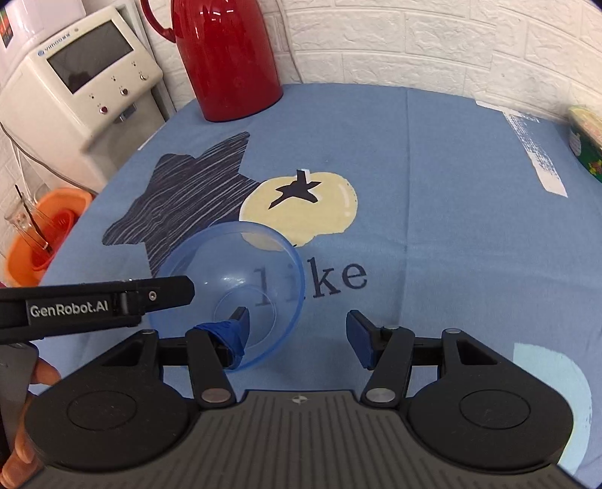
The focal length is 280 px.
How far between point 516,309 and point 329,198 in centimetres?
18.5

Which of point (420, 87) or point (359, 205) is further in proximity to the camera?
point (420, 87)

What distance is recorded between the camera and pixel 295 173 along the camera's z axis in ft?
0.92

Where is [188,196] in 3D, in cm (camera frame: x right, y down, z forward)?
(-12.3, -5.4, 28.9)

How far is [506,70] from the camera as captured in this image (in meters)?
0.28

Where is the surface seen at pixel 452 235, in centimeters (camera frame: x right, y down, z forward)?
(12.4, -0.8, 20.7)

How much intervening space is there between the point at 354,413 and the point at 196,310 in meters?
0.17

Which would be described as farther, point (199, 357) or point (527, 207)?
point (527, 207)

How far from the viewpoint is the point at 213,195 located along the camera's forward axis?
281mm

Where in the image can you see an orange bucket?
(22, 258)

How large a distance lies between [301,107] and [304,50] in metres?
0.12

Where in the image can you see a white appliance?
(75, 87)

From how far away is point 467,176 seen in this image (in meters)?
0.24

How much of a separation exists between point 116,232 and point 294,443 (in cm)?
32.2

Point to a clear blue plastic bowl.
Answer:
(233, 271)

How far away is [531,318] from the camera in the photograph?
151mm

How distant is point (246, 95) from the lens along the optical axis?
0.36 metres

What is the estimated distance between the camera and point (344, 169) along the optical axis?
27.2 centimetres

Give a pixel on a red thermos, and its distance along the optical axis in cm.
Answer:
(226, 56), 31.4 cm

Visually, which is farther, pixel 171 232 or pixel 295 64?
pixel 295 64

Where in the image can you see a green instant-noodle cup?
(585, 139)

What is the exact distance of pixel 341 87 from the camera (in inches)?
15.55
